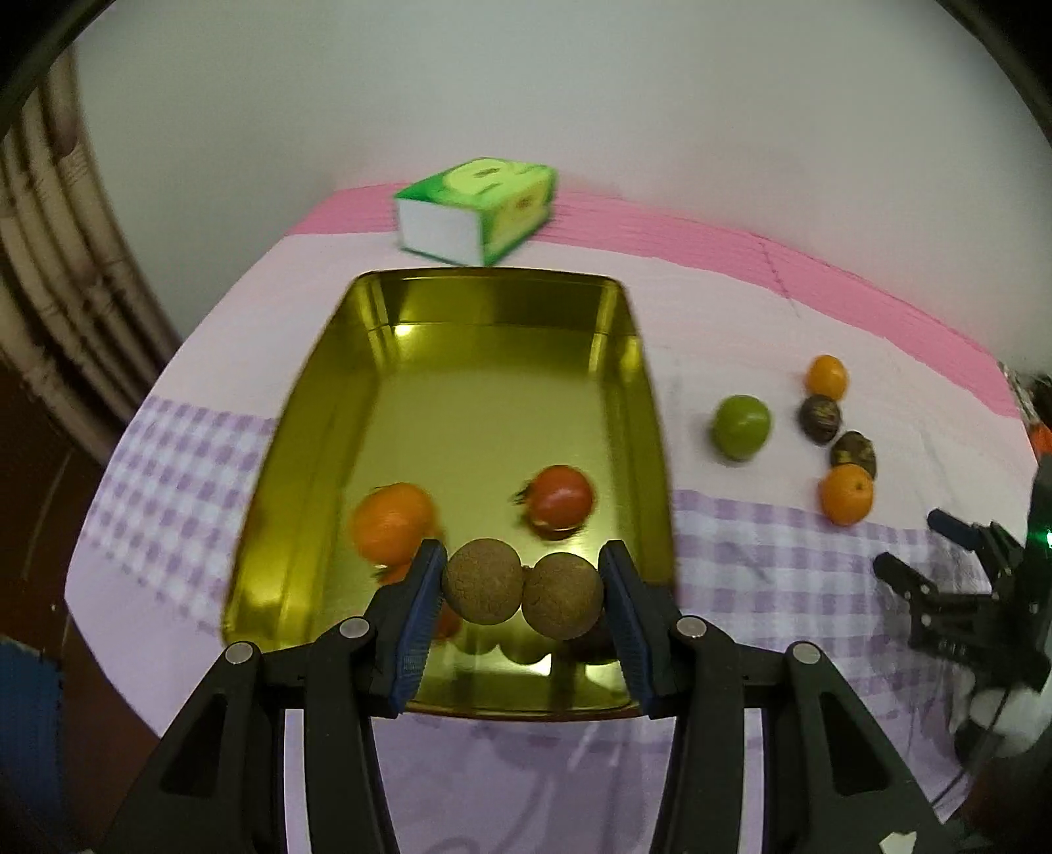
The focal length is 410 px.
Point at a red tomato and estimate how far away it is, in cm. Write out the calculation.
Location: (560, 496)
Opposite edges: (533, 526), (584, 475)
Apparent span = sqrt((584 - 533)^2 + (526 - 475)^2) = 72 px
True span: about 3.3 cm
Distance from the camera = focal length * true span / apparent span = 410 * 3.3 / 72 = 18.8 cm
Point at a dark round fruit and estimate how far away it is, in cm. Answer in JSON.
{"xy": [820, 413], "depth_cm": 22.6}
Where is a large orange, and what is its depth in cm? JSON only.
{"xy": [845, 493], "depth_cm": 18.5}
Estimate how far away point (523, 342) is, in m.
0.267
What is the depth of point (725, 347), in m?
0.280
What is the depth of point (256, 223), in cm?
50.4
